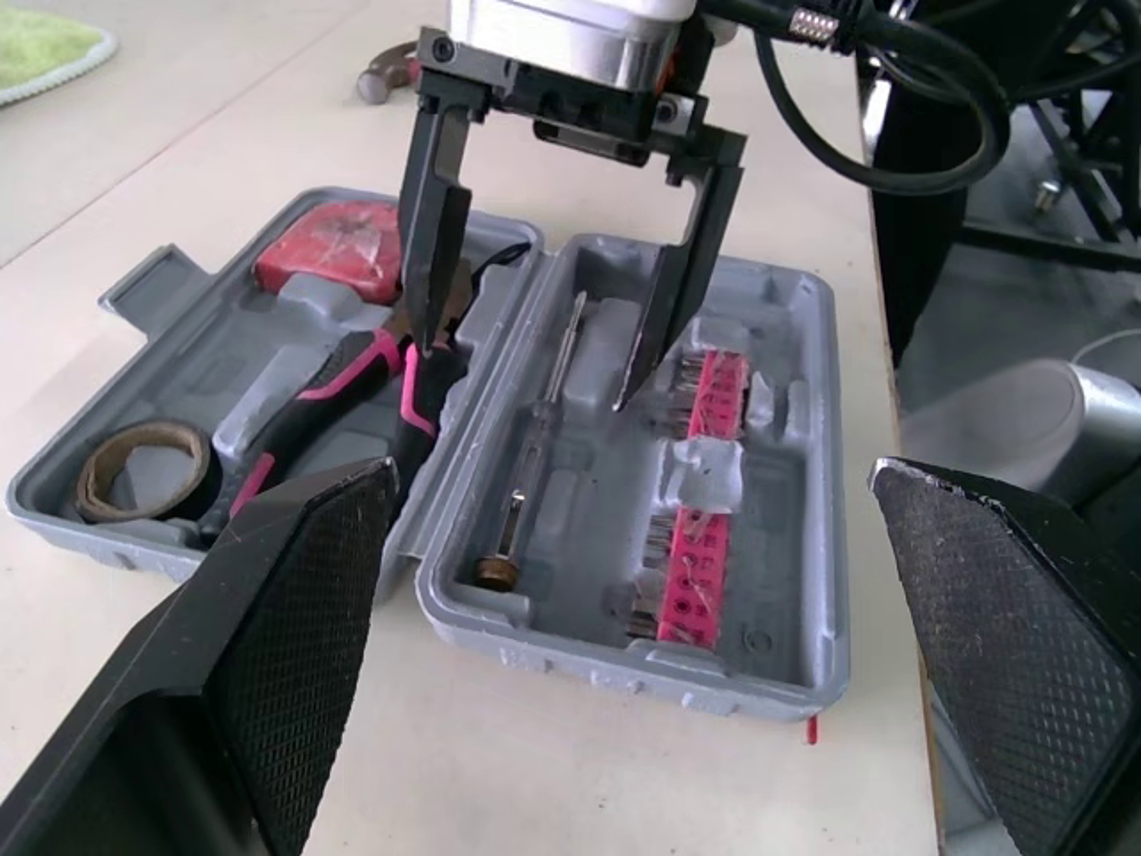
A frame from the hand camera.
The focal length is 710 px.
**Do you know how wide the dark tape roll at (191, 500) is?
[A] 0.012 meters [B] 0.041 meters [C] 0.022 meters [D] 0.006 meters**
B

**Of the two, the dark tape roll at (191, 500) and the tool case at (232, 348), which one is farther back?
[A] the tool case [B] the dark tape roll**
A

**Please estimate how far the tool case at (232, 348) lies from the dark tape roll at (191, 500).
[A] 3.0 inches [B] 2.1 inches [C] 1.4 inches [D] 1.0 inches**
A

